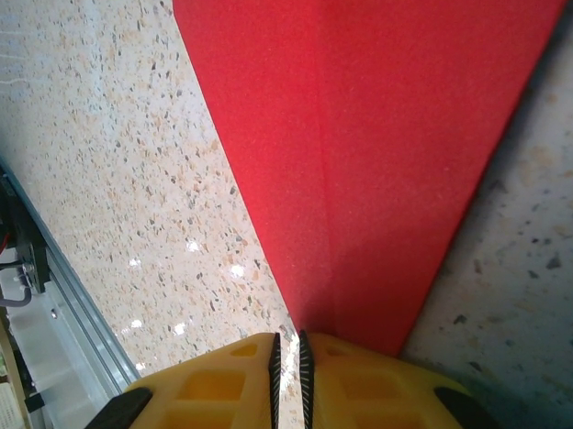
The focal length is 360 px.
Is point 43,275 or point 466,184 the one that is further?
point 43,275

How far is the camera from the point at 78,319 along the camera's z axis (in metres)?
0.294

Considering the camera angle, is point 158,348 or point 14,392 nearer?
point 158,348

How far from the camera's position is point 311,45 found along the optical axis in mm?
74

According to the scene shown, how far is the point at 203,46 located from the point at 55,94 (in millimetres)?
149

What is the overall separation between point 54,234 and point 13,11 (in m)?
0.155

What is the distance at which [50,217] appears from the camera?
28.0cm

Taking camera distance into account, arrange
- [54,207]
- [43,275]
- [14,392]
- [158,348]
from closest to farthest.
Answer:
[158,348]
[54,207]
[43,275]
[14,392]

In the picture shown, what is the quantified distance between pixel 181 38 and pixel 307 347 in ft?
0.304

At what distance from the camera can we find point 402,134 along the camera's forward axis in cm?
6.6

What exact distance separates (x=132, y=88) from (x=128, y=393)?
111mm

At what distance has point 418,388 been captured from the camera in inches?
2.43

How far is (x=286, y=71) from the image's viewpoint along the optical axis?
81 mm

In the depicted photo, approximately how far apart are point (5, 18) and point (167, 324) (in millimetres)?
231

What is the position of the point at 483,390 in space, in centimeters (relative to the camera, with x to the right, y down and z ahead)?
(3.6, 3.3, 6.5)

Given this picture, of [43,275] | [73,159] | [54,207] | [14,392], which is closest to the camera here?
[73,159]

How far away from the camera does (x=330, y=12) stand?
0.069 meters

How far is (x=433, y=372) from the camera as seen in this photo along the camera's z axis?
0.222ft

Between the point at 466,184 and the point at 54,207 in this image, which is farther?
the point at 54,207

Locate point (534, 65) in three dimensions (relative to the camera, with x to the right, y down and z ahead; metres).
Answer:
(0.034, -0.021, 0.049)

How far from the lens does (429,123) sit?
0.062 metres

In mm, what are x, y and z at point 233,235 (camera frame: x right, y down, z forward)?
(-16, 6, 110)

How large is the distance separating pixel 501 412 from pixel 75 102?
20.8 centimetres
